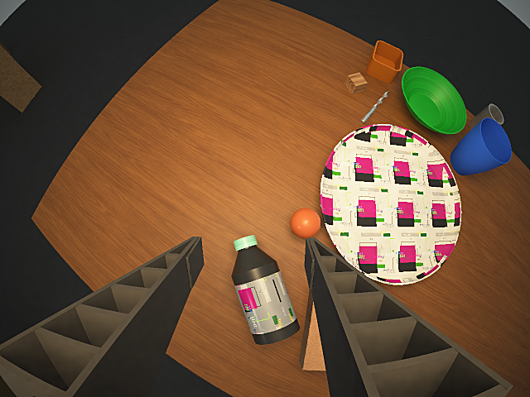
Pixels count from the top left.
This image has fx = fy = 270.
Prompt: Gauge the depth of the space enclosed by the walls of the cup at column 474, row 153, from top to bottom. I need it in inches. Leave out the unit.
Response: 4.0

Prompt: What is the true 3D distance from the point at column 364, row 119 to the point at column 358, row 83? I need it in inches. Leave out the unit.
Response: 2.6

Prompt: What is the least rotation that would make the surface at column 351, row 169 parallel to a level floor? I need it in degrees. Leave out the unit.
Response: 0

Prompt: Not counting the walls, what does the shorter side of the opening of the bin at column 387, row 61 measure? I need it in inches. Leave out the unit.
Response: 2.1

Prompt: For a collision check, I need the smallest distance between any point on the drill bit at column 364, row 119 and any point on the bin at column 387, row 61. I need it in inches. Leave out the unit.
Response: 1.0

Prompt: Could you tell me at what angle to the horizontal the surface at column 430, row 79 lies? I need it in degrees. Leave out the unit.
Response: 52

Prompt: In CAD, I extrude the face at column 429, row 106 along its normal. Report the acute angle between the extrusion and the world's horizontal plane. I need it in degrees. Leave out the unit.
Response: 90

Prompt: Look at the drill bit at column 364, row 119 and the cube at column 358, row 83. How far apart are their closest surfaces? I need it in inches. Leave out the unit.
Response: 1.3

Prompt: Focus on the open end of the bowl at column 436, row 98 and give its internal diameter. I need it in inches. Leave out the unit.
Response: 5.8

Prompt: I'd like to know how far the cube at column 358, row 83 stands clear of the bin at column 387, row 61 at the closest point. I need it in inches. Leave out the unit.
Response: 1.5

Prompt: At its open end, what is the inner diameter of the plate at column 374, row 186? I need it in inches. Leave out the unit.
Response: 10.1

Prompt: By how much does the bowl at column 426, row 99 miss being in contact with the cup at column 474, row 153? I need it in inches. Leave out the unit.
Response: 0.5

